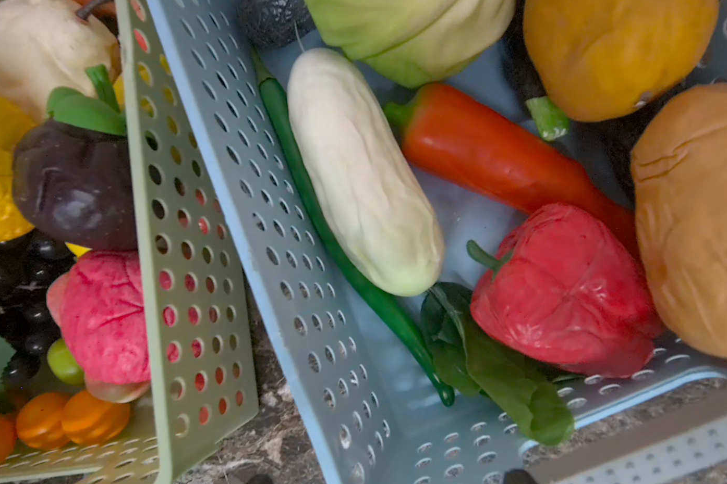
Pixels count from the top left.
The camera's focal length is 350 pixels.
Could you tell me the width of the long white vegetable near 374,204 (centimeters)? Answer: 4.5
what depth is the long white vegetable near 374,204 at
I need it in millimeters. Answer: 158
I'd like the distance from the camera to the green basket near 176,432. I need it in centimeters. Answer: 14.4
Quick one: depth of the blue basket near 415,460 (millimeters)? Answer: 164
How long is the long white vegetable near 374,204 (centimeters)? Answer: 12.1
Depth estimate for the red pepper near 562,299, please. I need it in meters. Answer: 0.139
